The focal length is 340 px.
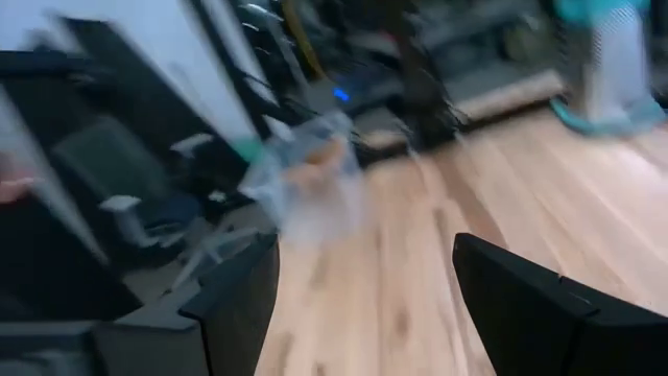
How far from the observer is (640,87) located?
1.759 ft

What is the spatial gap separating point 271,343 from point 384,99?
85.0cm

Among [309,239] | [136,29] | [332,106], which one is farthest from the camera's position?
[136,29]

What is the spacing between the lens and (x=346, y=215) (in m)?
0.606

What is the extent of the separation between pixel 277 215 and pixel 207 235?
2255mm

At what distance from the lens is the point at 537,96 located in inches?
29.97

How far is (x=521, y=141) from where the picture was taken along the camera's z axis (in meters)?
0.657

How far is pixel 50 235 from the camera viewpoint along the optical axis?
198.8 centimetres

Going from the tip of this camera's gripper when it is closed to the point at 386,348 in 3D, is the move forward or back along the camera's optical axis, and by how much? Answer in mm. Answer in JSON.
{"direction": "forward", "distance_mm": 290}

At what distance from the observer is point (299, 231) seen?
0.628m

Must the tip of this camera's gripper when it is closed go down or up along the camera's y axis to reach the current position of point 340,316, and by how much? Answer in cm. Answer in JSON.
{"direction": "down", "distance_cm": 15.9}

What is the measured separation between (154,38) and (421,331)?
3.956 m

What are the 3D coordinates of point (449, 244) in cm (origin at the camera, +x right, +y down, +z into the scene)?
(16.2, 8.4, 50.2)

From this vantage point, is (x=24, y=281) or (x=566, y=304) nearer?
(x=566, y=304)

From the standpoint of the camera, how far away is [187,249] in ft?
9.010

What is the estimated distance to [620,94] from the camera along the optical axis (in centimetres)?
54.3

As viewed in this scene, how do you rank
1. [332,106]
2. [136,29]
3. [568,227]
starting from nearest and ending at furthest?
1. [568,227]
2. [332,106]
3. [136,29]

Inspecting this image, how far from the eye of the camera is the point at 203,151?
8.491 ft

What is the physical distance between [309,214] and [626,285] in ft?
1.437

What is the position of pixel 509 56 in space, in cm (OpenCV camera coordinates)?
(175.5, -136.3, 347.4)

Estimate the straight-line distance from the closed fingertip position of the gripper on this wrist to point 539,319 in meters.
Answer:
0.051

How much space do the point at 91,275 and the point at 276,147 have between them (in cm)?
205.3

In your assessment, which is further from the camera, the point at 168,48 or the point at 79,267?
the point at 168,48

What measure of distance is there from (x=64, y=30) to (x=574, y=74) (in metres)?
2.979

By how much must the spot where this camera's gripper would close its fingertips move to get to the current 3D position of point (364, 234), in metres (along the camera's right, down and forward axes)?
(0.033, 0.063, 0.492)

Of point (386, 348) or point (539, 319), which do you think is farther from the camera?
point (386, 348)

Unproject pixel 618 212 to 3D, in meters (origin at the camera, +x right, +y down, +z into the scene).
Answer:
(0.358, 0.031, 0.430)
